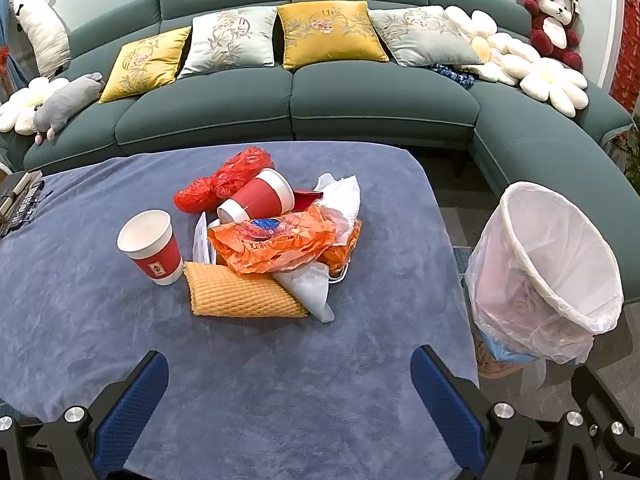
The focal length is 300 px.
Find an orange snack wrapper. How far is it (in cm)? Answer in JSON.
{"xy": [284, 242], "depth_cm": 33.5}
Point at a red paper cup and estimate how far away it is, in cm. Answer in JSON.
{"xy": [147, 240], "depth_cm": 32.1}
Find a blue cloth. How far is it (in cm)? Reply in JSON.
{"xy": [274, 412], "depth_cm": 27.3}
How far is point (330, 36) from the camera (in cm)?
93.7
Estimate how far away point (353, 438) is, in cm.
24.8
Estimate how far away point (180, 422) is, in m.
0.27
